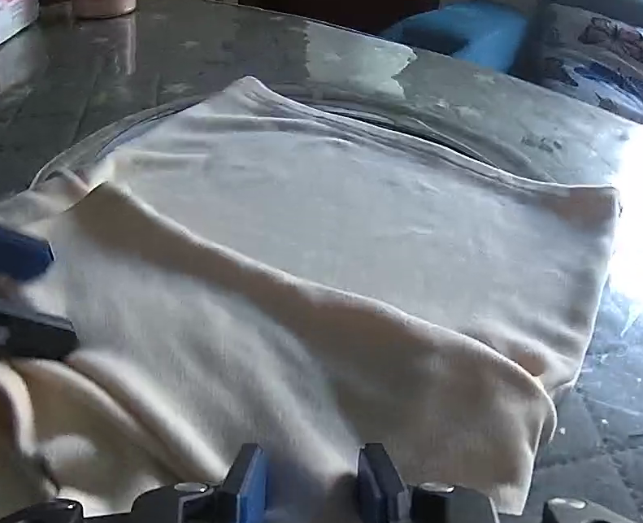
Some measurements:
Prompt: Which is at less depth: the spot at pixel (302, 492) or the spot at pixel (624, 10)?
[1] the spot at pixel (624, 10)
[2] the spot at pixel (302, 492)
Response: 2

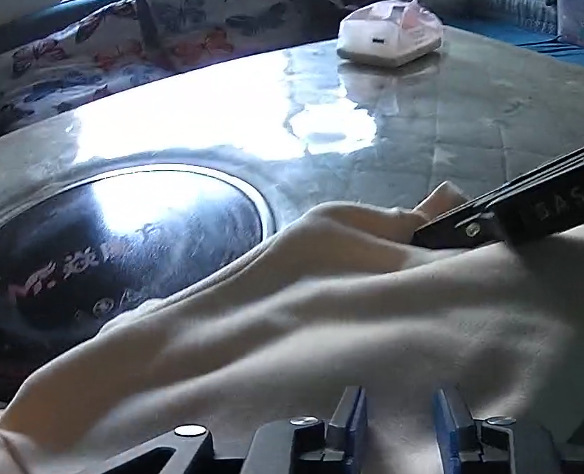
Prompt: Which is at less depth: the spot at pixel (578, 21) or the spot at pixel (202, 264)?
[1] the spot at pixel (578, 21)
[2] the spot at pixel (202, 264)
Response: 2

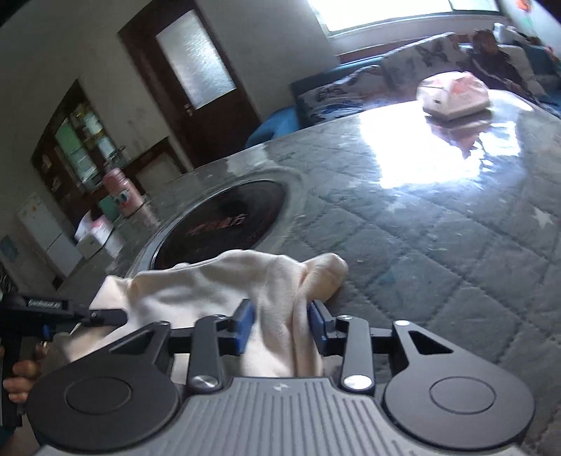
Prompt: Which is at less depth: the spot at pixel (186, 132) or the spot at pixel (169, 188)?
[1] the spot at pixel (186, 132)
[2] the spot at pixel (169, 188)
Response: 2

